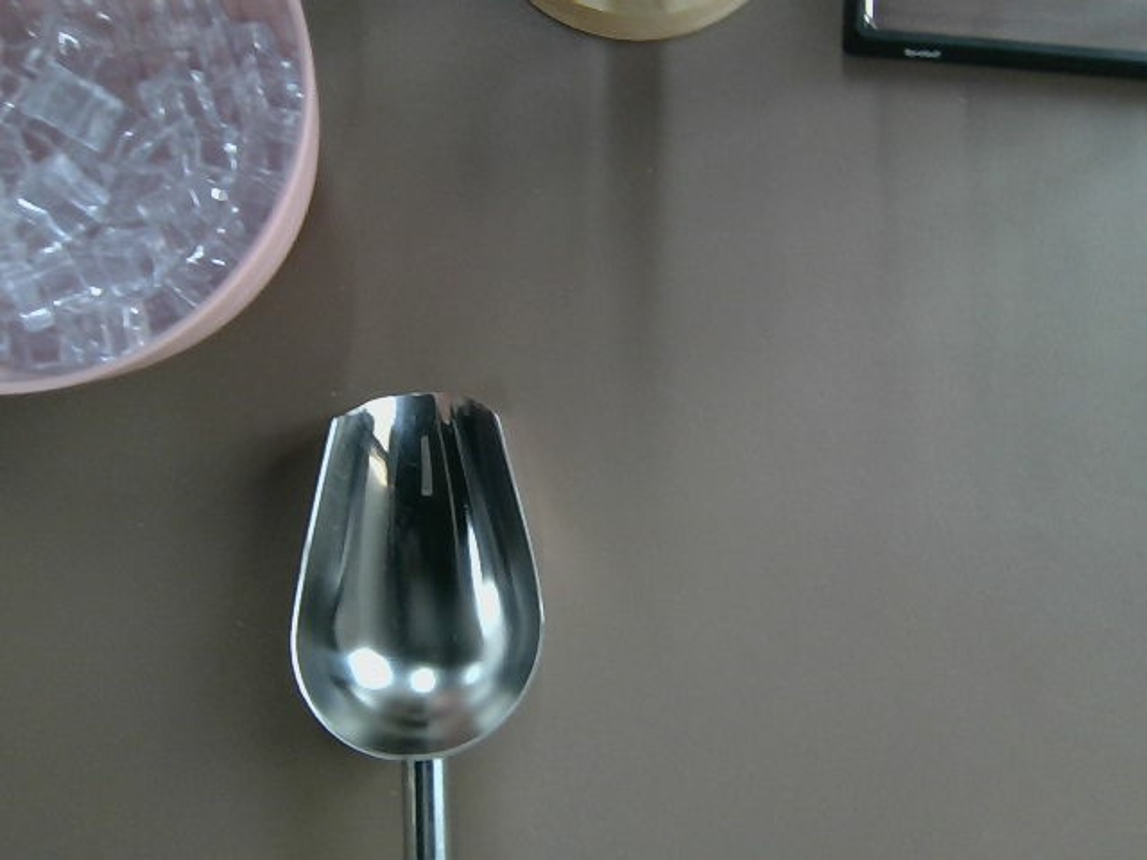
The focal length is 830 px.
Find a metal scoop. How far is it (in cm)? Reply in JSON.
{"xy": [416, 627], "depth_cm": 33.4}
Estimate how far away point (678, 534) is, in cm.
36.5
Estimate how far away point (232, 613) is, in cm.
35.7
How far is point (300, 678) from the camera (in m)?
0.316
